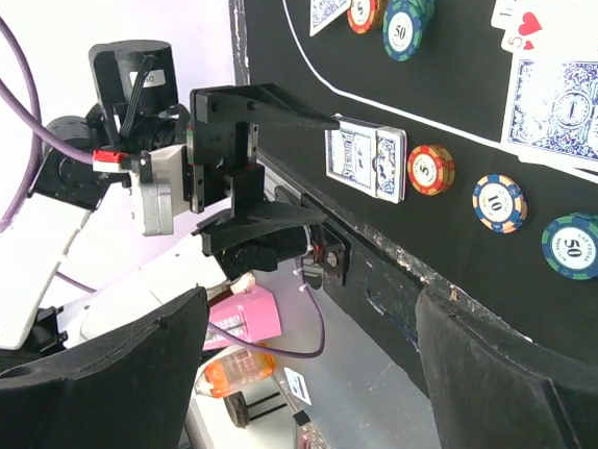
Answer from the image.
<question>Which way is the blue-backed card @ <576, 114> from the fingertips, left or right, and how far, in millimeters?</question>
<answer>154 mm right</answer>
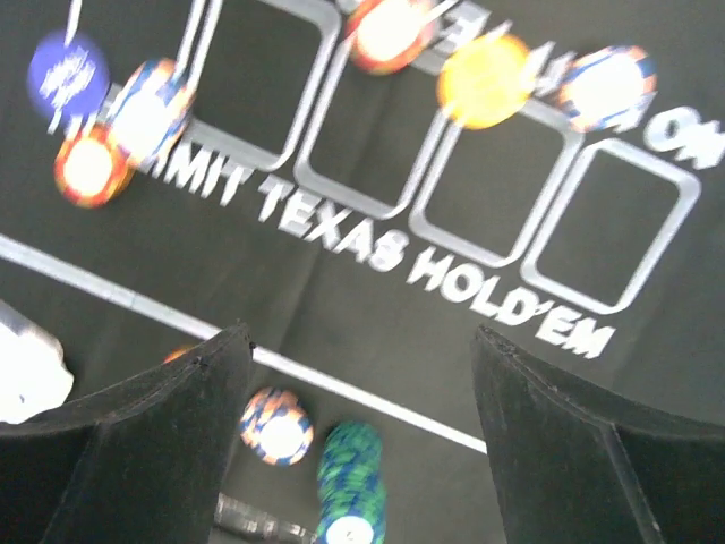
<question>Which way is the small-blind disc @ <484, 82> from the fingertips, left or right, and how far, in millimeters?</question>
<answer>71 mm right</answer>
